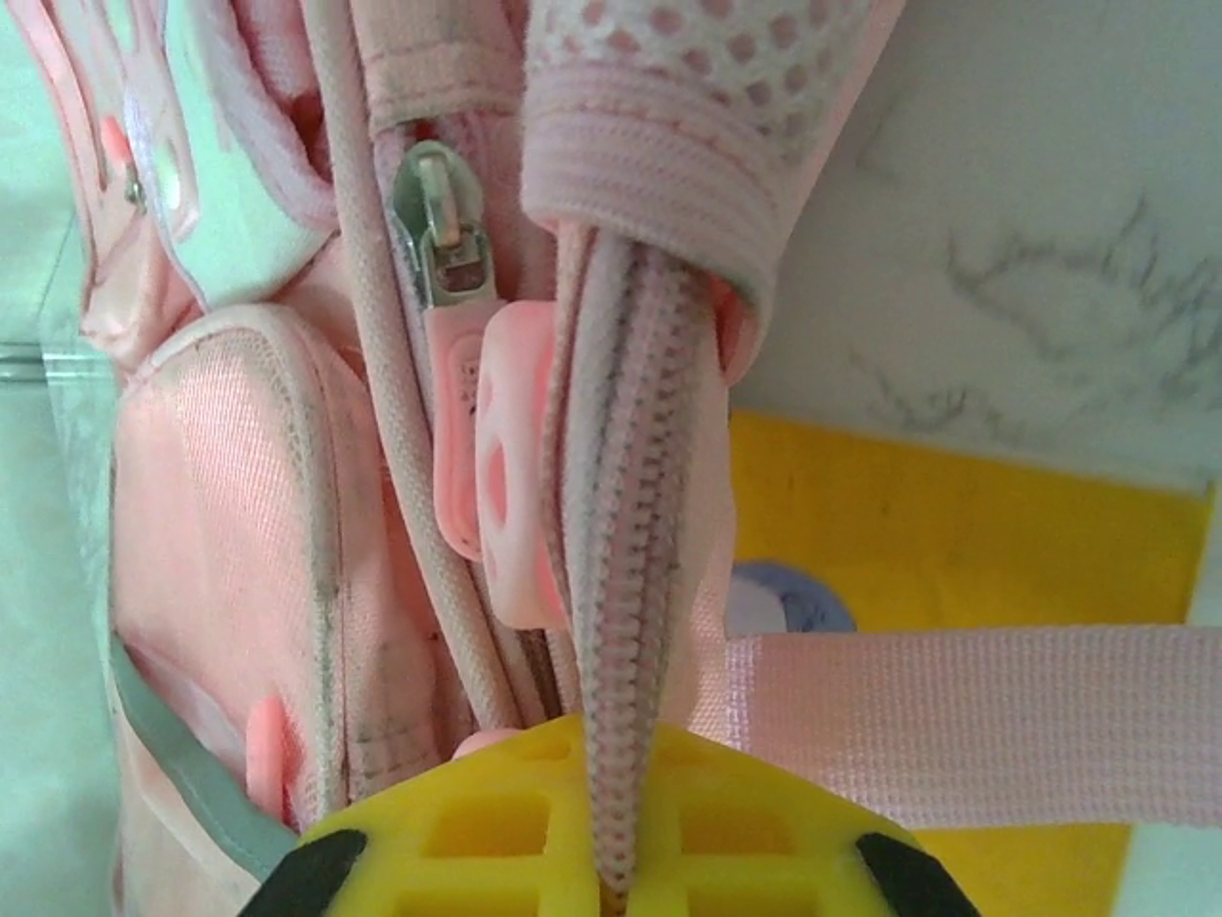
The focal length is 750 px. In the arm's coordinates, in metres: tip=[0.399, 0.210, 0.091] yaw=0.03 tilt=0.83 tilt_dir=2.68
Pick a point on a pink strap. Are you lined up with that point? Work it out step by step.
Pink strap: pixel (974, 725)
Spot straight below the gripper: (812, 663)
Gap right in the image ≈ 0.024 m
Gap up in the image ≈ -0.007 m
Image right, in the arm's axes = (cos(yaw), sin(yaw)) = (cos(0.03), sin(0.03)) = (1.000, 0.030)
Image up, in the arm's axes = (-sin(yaw), cos(yaw)) = (-0.030, 1.000)
Move = gap right × image right + gap up × image up = 0.024 × (1.000, 0.030) + (-0.007) × (-0.030, 1.000) = (0.024, -0.006) m
New position = tip + move = (0.399, 0.210) + (0.024, -0.006) = (0.423, 0.204) m
Length of the move = √(0.024² + (-0.006)²) = 0.025 m
Lined up (within 0.02 m)? 0.025 ≥ 0.02, so no
